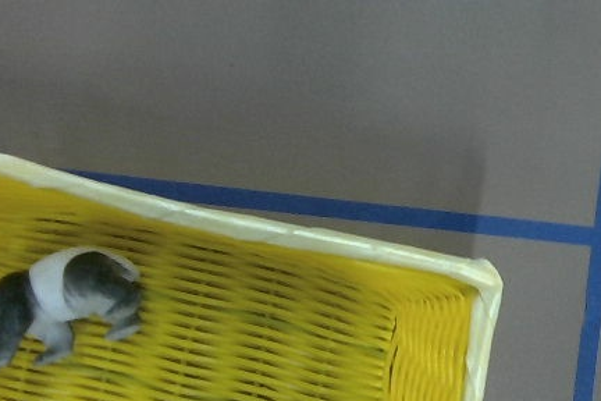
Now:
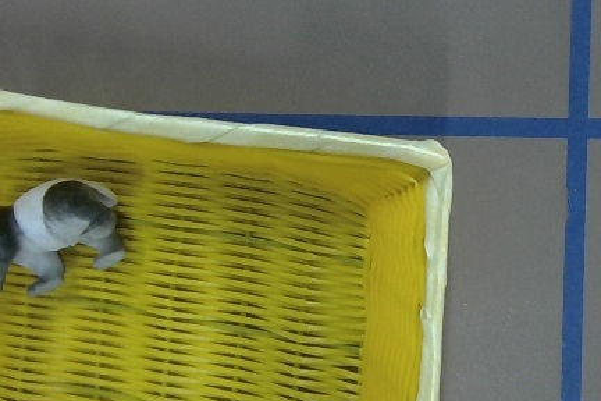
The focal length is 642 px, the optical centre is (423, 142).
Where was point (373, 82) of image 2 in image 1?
[408, 173]
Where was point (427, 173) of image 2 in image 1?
[476, 290]
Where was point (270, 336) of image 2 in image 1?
out of view
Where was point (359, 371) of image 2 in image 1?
out of view
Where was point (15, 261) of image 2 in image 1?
[28, 333]
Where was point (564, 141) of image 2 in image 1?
[587, 248]
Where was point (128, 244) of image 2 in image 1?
[141, 316]
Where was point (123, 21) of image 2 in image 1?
[158, 85]
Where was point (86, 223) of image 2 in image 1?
[111, 302]
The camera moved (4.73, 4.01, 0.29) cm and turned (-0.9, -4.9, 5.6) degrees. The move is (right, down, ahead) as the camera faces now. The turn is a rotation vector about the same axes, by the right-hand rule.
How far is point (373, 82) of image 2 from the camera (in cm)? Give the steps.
In image 1: (408, 173)
Lens distortion: small
Corrected for the turn = (408, 173) rotated by (0.9, 4.9, -5.6) degrees = (465, 162)
Disparity in x = 465 - 373 = 92 px
Pixels from centre = 465 - 423 = 42 px
Depth = (focal length * move right - pixels from centre * move ahead) / disparity = (642 * 4.73 - 42 * 0.29) / 92 = (3036.66 - 12.18) / 92 = 3024.48 / 92 = 32.9 cm
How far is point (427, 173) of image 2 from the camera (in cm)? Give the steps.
In image 1: (476, 290)
Lens distortion: small
Corrected for the turn = (476, 290) rotated by (0.9, 4.9, -5.6) degrees = (545, 272)
Disparity in x = 545 - 427 = 118 px
Pixels from centre = 545 - 423 = 122 px
Depth = (focal length * move right - pixels from centre * move ahead) / disparity = (642 * 4.73 - 122 * 0.29) / 118 = (3036.66 - 35.38) / 118 = 3001.28 / 118 = 25.4 cm
